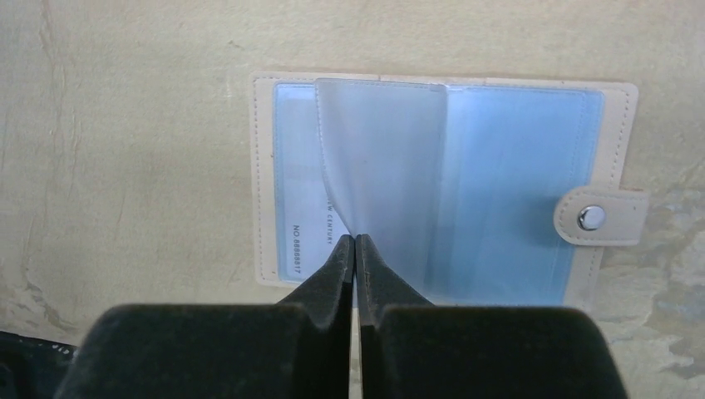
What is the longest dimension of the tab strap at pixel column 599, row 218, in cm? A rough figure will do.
4 cm.
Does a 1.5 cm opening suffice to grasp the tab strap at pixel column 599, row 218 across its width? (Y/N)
N.
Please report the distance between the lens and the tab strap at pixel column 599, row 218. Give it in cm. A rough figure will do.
15 cm.
